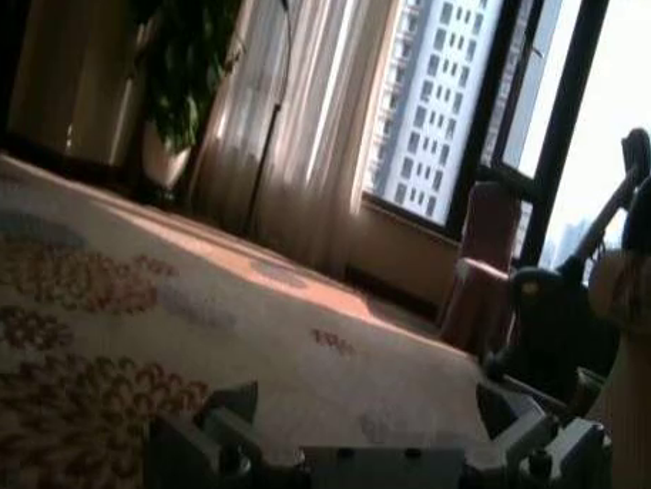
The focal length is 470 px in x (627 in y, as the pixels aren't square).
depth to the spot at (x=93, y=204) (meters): 2.59
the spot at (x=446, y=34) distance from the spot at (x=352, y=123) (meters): 0.92
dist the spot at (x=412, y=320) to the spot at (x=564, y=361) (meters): 0.97
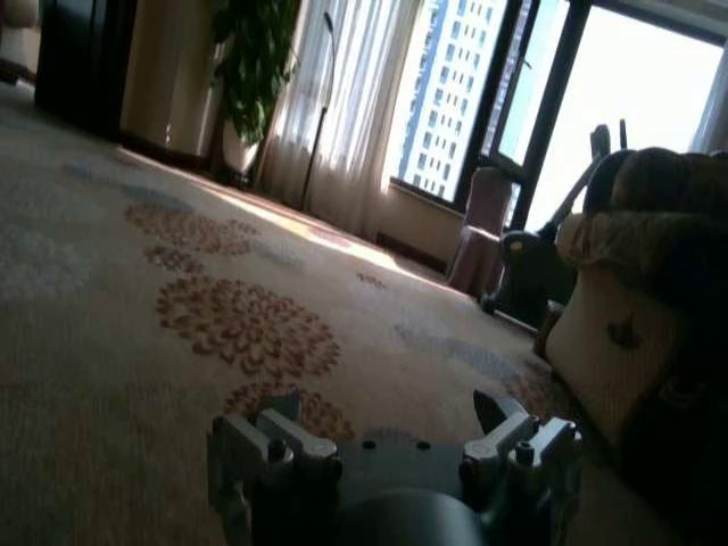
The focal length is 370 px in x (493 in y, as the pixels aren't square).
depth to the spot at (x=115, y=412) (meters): 0.65
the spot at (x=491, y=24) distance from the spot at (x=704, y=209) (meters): 2.68
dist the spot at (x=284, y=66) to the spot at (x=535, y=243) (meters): 2.41
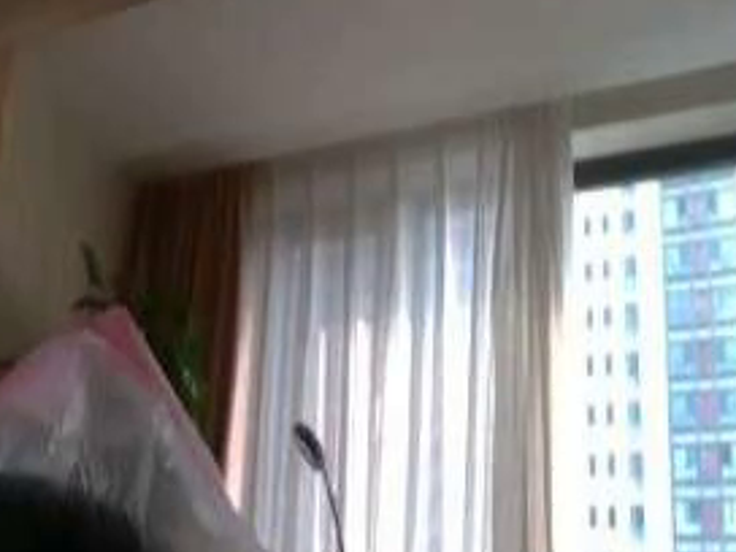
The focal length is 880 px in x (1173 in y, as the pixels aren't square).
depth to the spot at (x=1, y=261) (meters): 2.75
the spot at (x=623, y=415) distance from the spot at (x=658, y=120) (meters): 0.76
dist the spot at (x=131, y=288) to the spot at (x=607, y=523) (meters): 1.84
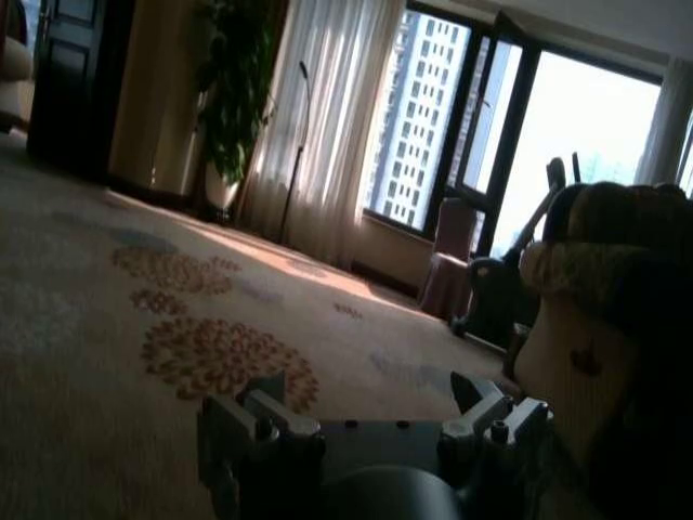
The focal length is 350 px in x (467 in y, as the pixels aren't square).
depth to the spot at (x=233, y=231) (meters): 3.33
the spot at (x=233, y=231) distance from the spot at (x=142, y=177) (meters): 0.84
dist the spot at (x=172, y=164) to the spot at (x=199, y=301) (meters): 2.24
